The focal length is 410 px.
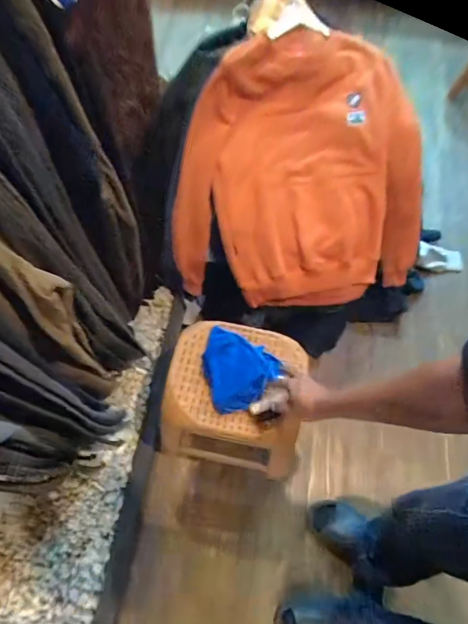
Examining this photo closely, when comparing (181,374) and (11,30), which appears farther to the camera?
(181,374)

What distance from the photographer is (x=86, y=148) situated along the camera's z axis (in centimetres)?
64.3

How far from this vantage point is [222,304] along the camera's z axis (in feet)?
4.412

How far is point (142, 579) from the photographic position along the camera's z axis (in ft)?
3.548

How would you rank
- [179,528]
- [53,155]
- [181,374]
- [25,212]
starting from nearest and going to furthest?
[25,212] → [53,155] → [181,374] → [179,528]

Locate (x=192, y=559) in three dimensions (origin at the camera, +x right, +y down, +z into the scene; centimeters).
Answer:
(-11.7, 69.4, 113.9)

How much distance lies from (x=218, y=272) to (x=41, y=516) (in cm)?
84.2

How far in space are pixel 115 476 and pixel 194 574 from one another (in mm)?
345

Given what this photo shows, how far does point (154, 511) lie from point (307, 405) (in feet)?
2.336

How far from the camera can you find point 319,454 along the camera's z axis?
143.4 cm

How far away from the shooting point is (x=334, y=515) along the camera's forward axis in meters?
1.176

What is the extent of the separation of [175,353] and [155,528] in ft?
1.863

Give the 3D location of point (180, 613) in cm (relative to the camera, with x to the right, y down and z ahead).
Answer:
(-14.1, 79.2, 107.1)

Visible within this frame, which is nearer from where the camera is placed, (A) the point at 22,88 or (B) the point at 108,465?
(A) the point at 22,88

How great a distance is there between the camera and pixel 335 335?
4.756 ft

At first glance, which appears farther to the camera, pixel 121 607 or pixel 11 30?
pixel 121 607

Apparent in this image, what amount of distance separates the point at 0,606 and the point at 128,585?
0.317 metres

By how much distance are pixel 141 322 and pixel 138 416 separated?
1.010 feet

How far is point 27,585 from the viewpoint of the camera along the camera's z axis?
1.051m

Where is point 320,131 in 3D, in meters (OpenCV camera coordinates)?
(0.224, -0.465, 1.050)

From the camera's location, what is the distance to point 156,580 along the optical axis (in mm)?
1091

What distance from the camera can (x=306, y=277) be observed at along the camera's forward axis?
104.2 cm

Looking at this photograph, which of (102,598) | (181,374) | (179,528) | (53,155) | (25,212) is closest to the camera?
(25,212)
